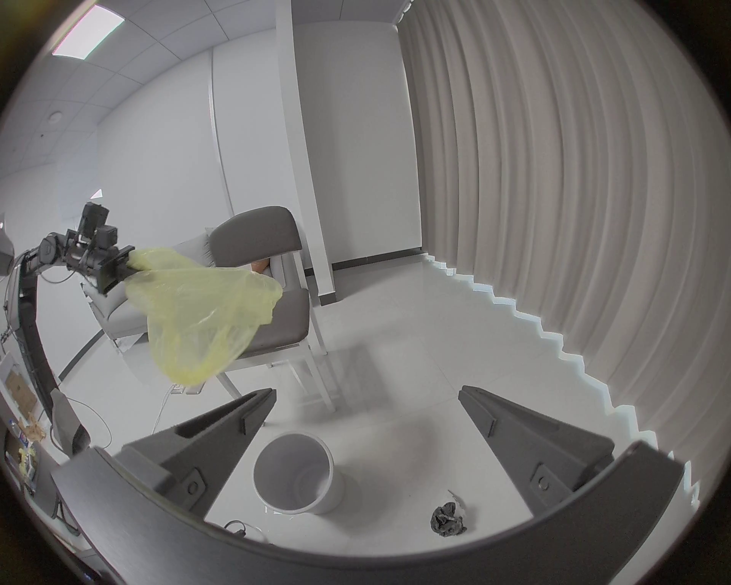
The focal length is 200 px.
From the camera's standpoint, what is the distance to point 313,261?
141.8cm

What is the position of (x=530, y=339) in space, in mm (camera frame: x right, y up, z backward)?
(935, -260, -895)

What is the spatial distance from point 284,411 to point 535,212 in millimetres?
1596

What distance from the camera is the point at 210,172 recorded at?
1.497 metres

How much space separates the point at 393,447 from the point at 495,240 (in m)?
1.397

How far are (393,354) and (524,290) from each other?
89.0 cm

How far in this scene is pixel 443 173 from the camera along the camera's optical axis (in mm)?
1506

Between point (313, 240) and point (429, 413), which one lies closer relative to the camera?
point (429, 413)

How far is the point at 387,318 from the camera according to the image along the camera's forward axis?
4.260ft

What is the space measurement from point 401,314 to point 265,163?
1.876 m

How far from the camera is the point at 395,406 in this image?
2.425ft

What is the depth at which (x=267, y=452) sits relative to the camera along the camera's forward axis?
1.404 feet

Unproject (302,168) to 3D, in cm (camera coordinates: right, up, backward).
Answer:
(-41.5, 81.4, -113.0)

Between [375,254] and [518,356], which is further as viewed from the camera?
[375,254]

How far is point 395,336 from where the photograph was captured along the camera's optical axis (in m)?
1.124

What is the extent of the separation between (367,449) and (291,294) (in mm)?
672

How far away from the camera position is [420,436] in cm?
61.0

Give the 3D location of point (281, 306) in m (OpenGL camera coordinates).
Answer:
(-0.315, -0.050, -0.710)

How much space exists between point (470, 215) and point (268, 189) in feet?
6.108

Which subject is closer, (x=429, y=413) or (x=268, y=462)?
(x=268, y=462)

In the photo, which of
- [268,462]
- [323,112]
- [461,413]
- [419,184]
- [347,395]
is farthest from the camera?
[419,184]

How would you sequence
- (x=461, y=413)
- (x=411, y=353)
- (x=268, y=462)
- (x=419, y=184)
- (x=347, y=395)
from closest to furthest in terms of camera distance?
(x=268, y=462), (x=461, y=413), (x=347, y=395), (x=411, y=353), (x=419, y=184)

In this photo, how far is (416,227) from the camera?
2.186 meters
